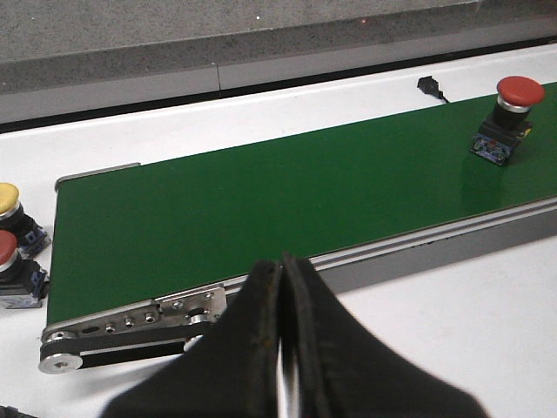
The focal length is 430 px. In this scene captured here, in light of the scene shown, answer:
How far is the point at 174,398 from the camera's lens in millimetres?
55

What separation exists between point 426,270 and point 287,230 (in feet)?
0.51

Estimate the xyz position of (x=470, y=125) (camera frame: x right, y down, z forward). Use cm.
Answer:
(20.5, -7.0, 46.2)

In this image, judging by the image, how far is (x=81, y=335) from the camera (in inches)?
12.39

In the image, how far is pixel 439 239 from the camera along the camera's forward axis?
382 millimetres

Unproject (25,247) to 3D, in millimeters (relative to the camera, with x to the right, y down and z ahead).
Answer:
(-246, 54, 421)

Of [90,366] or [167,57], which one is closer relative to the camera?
[90,366]

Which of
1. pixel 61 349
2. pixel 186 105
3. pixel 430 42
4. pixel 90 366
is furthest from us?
pixel 430 42

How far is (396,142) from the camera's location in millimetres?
444

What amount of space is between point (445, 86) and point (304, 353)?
0.63m

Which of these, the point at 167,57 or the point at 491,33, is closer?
the point at 167,57

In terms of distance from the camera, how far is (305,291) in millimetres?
92

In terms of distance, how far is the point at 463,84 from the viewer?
62.9 cm

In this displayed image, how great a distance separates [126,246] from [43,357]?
0.10 metres

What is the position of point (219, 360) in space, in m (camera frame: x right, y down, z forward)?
(-0.009, 0.026, 0.066)

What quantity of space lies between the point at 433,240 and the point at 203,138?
31.3 centimetres

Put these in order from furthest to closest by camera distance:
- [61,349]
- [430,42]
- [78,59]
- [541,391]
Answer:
1. [430,42]
2. [78,59]
3. [541,391]
4. [61,349]

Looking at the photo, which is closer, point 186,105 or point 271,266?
point 271,266

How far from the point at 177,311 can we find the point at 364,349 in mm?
291

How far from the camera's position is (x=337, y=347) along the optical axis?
69 mm

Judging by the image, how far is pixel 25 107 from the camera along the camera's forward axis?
0.55 meters

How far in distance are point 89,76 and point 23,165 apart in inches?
5.27

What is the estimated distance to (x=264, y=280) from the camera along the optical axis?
0.325ft
